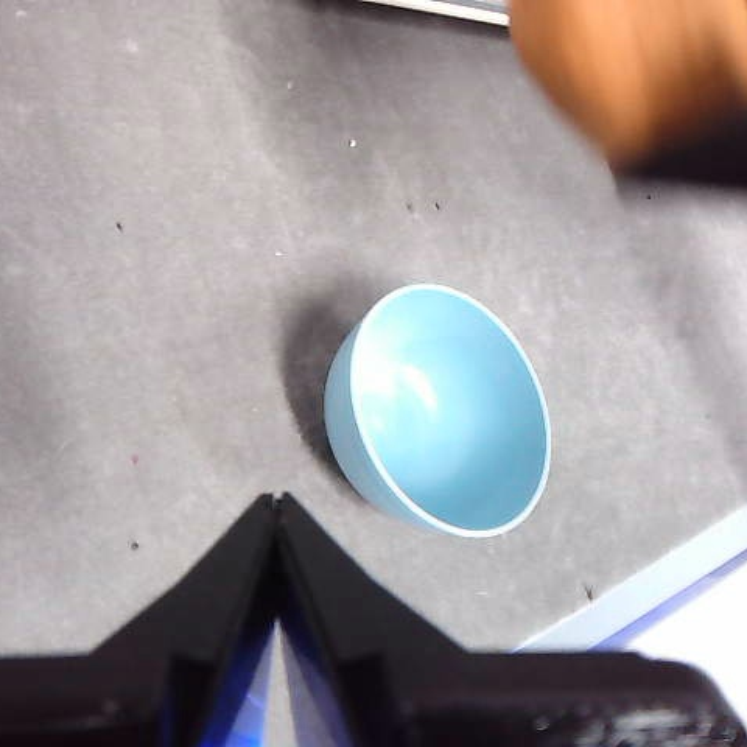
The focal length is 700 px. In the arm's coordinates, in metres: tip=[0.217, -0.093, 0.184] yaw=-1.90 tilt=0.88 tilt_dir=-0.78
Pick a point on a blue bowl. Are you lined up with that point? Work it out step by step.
Blue bowl: pixel (438, 420)
Where the gripper would land if lowered vertically: (59, 619)
Offset right in the picture ≈ 0.186 m
Offset up in the picture ≈ 0.107 m
Picture right, in the arm's axes = (cos(yaw), sin(yaw)) = (cos(-1.90), sin(-1.90)) = (-0.323, -0.946)
Picture up, in the arm's axes = (-sin(yaw), cos(yaw)) = (0.946, -0.323)
Move = offset right × picture right + offset up × picture up = 0.186 × (-0.323, -0.946) + 0.107 × (0.946, -0.323) = (0.041, -0.211) m
Goal = tip + move = (0.217, -0.093) + (0.041, -0.211) = (0.258, -0.304) m
Distance to move = √(0.041² + (-0.211)²) = 0.215 m
Lined up (within 0.02 m)? 0.215 ≥ 0.02, so no
